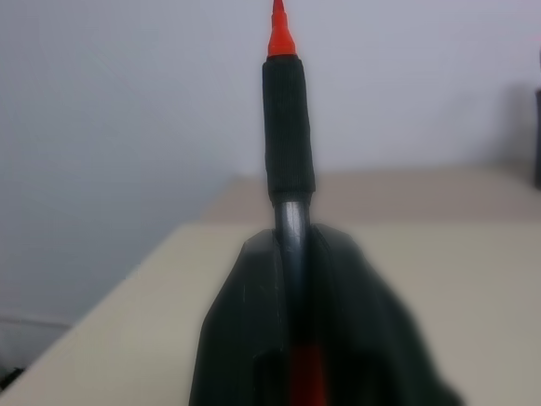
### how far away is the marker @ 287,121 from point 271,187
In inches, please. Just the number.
0.8

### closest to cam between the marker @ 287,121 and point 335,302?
point 335,302

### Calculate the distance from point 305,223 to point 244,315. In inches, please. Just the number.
1.5

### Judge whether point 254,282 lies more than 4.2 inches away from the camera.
No.

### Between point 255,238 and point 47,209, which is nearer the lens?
point 255,238

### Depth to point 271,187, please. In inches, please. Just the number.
4.0

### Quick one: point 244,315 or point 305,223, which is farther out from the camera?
point 305,223

